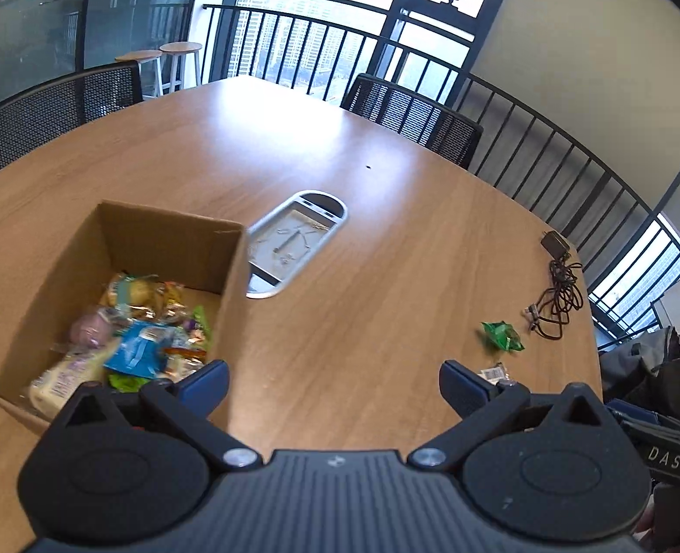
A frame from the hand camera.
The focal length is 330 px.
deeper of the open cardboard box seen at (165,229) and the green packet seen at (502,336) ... green packet
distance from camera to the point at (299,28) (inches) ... 57.6
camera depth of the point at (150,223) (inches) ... 10.2
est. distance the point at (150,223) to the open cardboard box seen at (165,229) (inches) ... 0.6
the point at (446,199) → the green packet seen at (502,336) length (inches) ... 14.2
